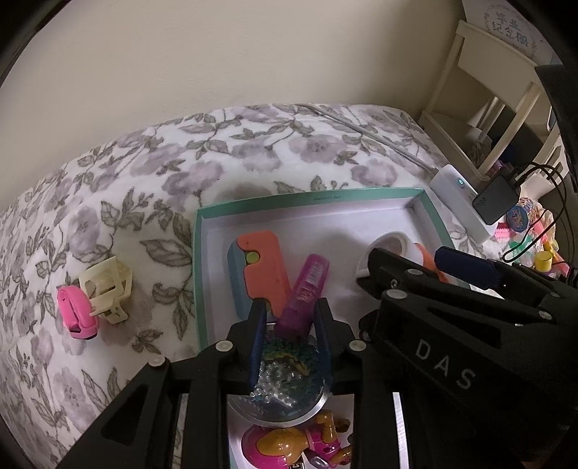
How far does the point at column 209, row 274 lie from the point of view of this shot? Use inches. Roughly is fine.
7
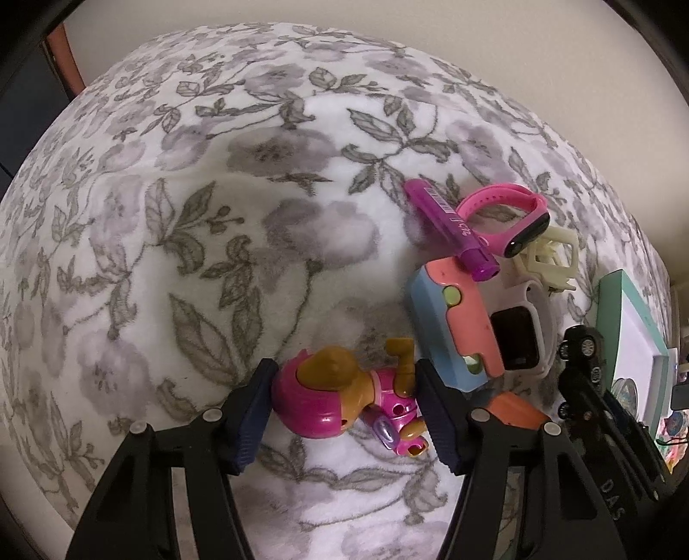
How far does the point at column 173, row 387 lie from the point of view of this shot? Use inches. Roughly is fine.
5
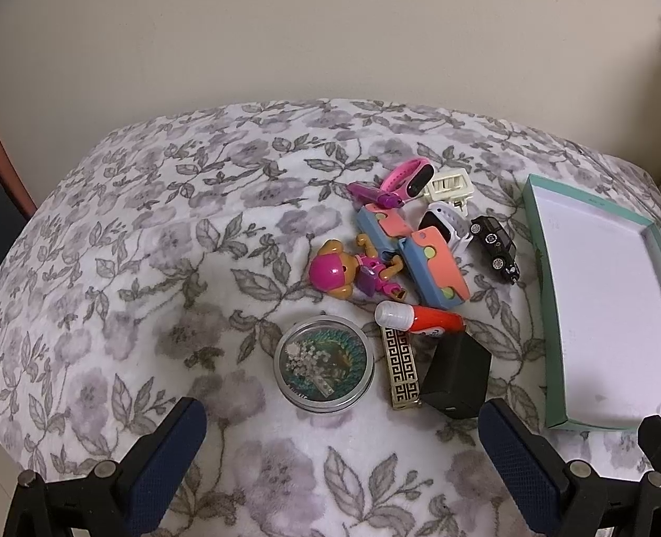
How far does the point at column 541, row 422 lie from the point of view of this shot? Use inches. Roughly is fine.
8
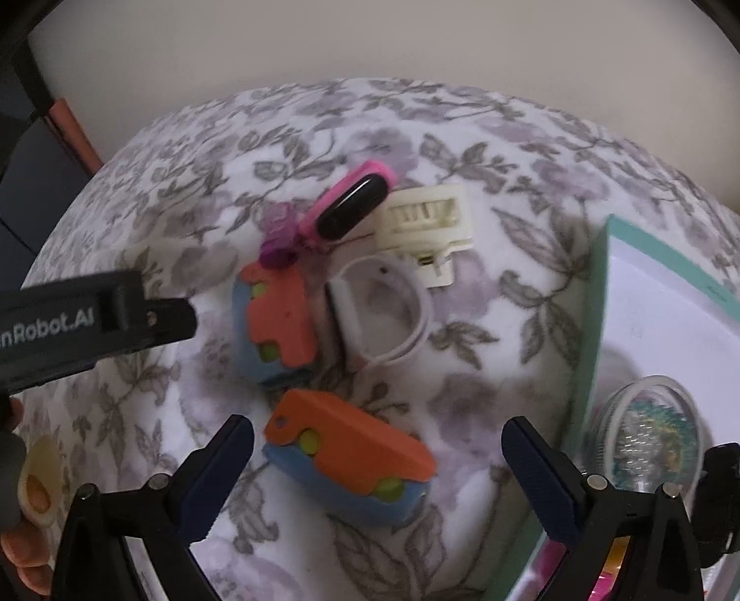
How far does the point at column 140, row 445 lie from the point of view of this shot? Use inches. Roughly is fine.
5
